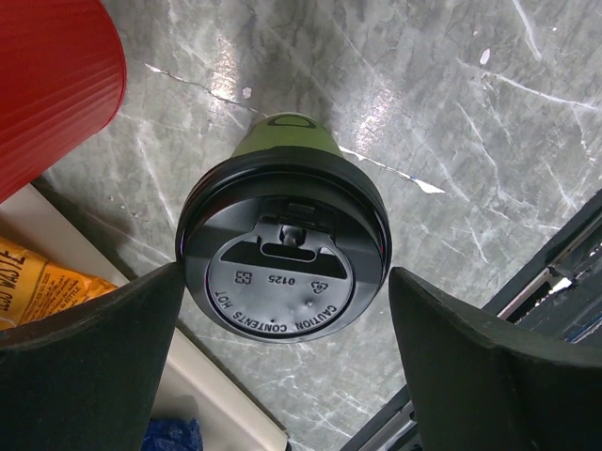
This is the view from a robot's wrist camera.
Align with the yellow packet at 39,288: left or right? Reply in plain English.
I'm going with left.
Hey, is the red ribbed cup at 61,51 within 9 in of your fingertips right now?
Yes
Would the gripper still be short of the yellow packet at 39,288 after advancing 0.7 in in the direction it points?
Yes
